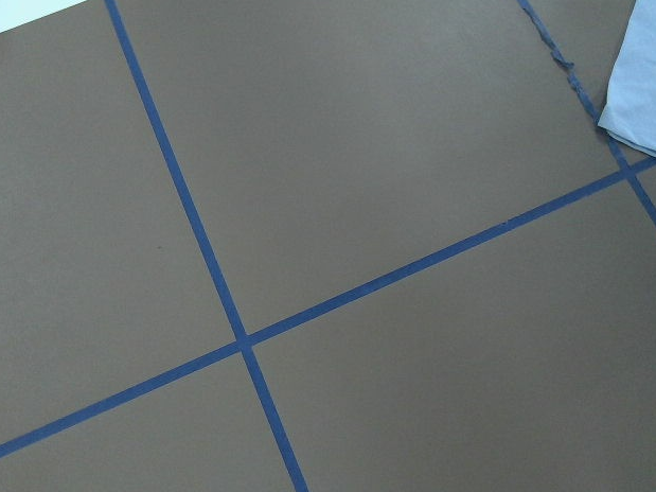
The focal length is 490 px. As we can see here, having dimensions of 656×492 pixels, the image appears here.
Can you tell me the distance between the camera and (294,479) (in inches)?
16.28

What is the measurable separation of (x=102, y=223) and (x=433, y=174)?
0.32m

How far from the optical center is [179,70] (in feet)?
1.65

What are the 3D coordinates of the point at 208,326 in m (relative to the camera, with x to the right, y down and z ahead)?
(-0.108, 0.072, 0.443)

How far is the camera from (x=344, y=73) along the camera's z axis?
1.647ft

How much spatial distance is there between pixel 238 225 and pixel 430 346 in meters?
0.21

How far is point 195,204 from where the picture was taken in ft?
1.54

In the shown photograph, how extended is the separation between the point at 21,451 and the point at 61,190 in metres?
0.23

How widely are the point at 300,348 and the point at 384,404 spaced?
0.09m

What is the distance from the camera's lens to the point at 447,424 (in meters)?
0.42

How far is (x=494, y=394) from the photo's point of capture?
1.408ft

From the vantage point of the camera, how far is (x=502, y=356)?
437 mm

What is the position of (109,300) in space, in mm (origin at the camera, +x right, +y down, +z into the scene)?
(-198, 50, 448)

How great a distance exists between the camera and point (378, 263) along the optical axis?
45.7 centimetres

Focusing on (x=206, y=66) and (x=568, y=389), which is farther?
(x=206, y=66)

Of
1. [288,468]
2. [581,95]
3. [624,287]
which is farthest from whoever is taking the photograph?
[581,95]

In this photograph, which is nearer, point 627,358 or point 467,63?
point 627,358

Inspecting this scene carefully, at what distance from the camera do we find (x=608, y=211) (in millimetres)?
468

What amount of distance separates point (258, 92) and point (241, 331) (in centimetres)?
23.7

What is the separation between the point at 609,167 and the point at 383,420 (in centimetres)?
32.6

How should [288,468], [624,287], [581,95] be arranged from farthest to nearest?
[581,95] > [624,287] > [288,468]

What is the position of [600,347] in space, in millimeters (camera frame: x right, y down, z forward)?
(243, 91, 438)
